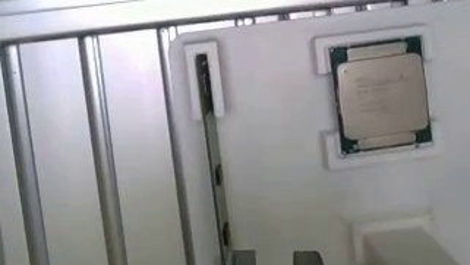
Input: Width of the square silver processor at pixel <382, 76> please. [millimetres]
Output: 42 mm, roughly.
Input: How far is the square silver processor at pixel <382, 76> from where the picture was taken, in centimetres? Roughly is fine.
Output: Approximately 27 cm.
